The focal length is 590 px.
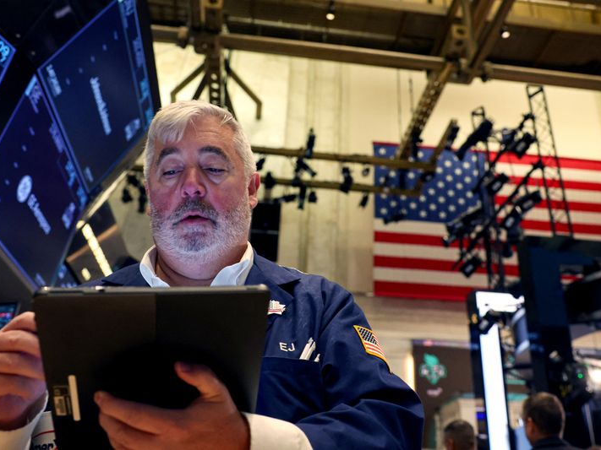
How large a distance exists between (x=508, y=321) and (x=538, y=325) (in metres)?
3.07

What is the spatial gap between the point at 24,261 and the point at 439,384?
27.2ft

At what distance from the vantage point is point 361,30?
1087 centimetres

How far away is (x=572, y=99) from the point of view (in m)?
12.8

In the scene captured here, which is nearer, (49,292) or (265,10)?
(49,292)

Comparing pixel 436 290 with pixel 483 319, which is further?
pixel 436 290

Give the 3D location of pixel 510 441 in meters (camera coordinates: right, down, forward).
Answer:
(1.89, 1.94, 5.27)

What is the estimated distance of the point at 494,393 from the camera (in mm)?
5326

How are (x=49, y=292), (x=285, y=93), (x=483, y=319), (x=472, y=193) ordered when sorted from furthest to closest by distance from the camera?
(x=285, y=93)
(x=472, y=193)
(x=483, y=319)
(x=49, y=292)

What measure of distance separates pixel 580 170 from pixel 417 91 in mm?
3581

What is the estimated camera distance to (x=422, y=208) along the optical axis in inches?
429

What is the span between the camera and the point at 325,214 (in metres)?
11.3

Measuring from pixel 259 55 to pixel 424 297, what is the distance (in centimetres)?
617

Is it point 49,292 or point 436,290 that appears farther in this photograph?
point 436,290

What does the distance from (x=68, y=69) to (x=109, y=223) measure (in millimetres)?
2844

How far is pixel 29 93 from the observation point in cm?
314

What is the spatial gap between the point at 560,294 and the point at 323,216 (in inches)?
224

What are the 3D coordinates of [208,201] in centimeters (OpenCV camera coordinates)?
(-25, -6, 162)

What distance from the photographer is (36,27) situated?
9.83 feet

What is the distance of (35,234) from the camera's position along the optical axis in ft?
11.7

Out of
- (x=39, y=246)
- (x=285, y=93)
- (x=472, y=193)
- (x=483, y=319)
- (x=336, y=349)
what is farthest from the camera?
(x=285, y=93)

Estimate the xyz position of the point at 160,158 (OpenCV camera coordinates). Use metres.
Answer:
(-0.39, -0.19, 1.65)

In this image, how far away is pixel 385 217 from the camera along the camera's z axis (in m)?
10.7
